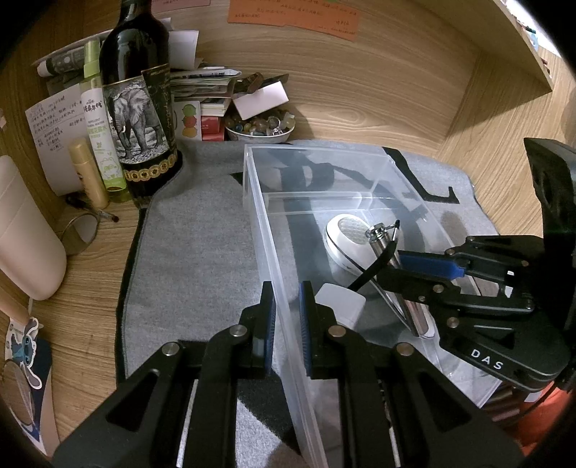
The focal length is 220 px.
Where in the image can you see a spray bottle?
[97,118]

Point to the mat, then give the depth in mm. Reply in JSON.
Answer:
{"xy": [201, 245], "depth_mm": 199}

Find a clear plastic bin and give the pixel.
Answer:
(252,187)

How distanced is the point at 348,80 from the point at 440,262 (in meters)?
0.348

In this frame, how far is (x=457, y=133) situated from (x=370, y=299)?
49.2 centimetres

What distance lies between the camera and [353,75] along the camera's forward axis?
307mm

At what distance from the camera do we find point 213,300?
17.0 cm

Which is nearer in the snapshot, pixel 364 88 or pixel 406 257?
pixel 406 257

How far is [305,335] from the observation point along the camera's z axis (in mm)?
81

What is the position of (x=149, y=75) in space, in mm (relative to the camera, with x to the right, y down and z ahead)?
(-115, -131, 120)

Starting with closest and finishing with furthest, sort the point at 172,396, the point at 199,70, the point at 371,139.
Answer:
the point at 172,396, the point at 199,70, the point at 371,139

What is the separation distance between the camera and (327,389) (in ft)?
0.440

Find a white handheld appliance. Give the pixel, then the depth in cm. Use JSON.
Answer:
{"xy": [342, 234], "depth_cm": 18.9}

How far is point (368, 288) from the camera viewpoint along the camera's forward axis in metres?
0.194

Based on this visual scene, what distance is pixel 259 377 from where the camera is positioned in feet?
0.213

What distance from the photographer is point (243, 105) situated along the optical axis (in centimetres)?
26.0

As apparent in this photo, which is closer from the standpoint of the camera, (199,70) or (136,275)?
(136,275)

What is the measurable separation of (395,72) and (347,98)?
11.8 centimetres

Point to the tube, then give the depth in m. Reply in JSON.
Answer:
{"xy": [381, 241], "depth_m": 0.155}

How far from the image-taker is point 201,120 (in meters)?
0.235

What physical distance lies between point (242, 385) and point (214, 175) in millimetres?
223

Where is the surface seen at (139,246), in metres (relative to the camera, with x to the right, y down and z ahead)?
(-0.151, 0.013, 0.187)

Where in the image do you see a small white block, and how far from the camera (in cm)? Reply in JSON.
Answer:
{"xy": [340, 301], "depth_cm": 14.7}
